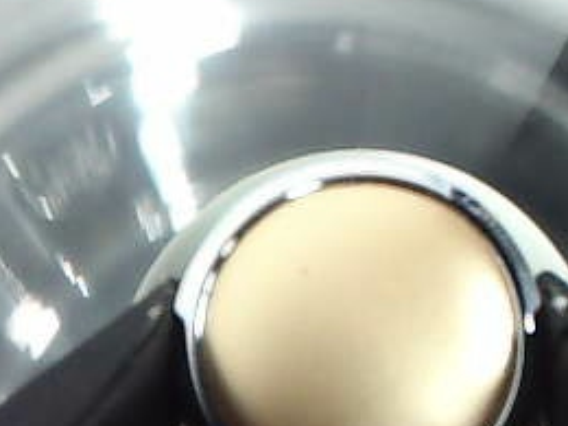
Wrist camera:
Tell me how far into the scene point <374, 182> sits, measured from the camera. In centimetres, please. It's 11.5 cm away.
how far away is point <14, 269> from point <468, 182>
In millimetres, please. Just about 151 mm.
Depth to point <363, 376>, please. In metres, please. Close to 0.105 m.
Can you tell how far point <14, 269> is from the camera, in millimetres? 240 mm.
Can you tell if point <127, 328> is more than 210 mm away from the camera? no
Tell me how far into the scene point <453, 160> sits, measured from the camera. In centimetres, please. It's about 22.8 cm away.
